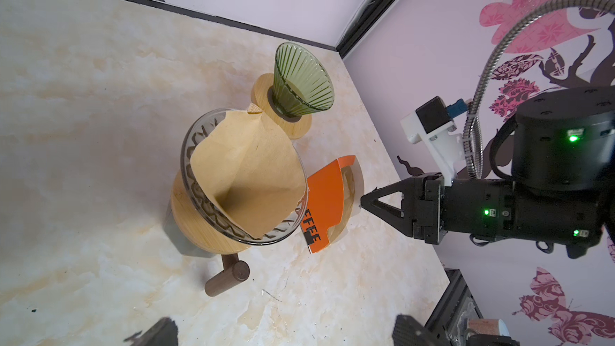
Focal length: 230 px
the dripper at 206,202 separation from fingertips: 9 cm.
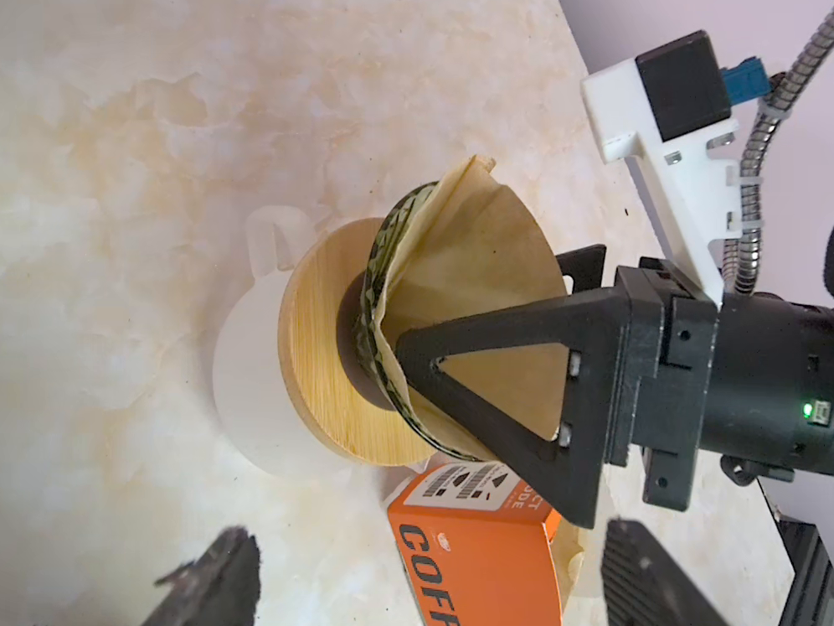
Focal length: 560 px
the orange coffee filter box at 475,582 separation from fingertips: 22 cm.
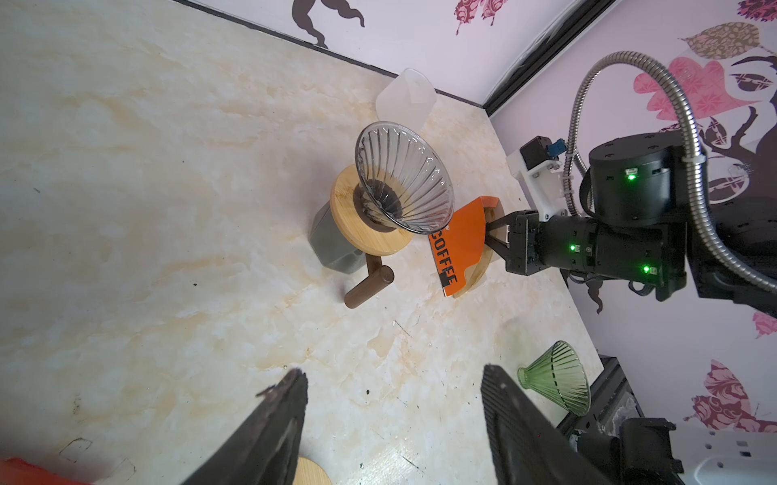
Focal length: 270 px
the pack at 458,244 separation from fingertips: 34 cm.
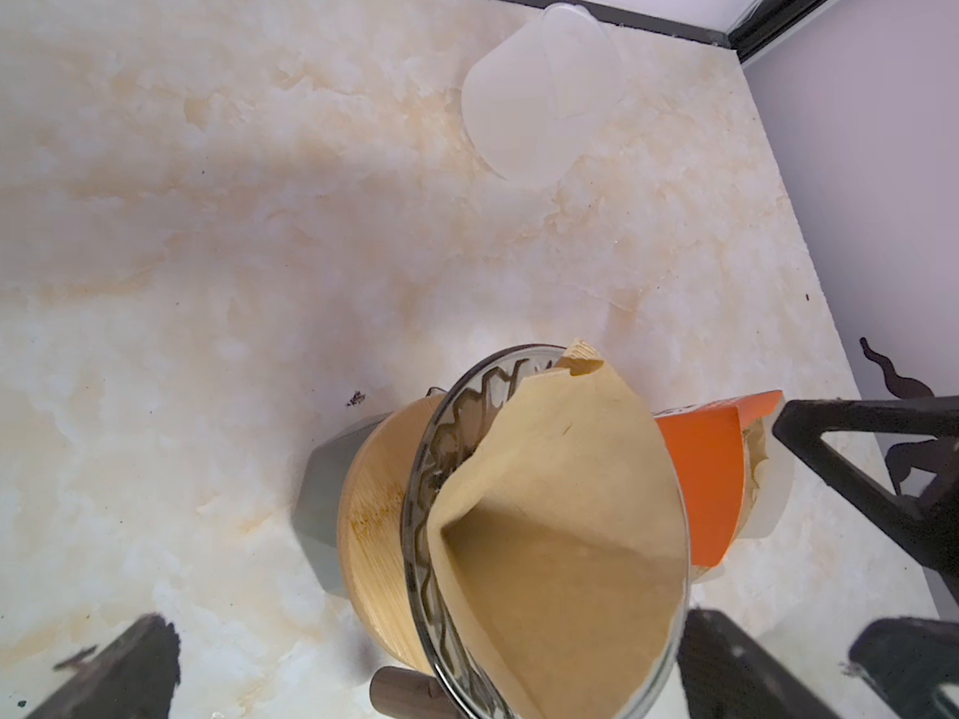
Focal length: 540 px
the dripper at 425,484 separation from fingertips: 5 cm.
